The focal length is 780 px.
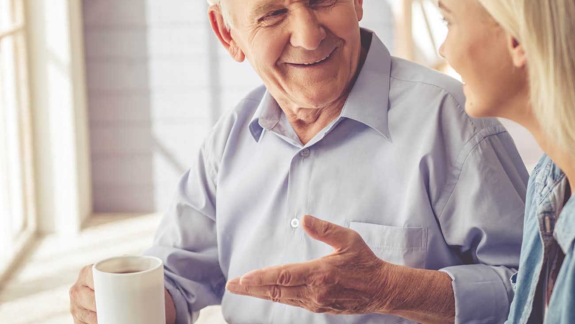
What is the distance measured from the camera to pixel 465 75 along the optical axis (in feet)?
3.52

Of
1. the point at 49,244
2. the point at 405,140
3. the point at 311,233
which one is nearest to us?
the point at 311,233

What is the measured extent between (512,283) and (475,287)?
7 cm

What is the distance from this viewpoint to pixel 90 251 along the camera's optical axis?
12.5 feet

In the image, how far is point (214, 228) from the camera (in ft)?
5.53

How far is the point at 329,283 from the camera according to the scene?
3.88 ft

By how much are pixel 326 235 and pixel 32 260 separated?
2.87 metres

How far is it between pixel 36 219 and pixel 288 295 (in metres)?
3.17

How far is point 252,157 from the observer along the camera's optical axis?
1.62m

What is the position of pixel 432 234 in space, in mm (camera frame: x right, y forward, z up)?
(264, 1416, -132)

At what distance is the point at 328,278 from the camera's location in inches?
46.3

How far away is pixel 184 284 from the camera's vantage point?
160 centimetres

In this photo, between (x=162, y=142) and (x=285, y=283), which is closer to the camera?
(x=285, y=283)

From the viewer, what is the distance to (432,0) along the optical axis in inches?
162

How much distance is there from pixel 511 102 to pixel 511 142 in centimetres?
40

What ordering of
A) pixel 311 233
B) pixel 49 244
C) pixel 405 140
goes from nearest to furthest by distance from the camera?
pixel 311 233 < pixel 405 140 < pixel 49 244

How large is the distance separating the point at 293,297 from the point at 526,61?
0.49 metres

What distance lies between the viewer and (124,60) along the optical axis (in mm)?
4293

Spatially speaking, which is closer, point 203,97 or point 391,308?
point 391,308

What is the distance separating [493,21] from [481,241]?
0.50 metres

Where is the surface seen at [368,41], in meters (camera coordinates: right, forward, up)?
(0.17, 1.65, 0.25)

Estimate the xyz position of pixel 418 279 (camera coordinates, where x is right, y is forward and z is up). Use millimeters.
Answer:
(217, 1293, -194)
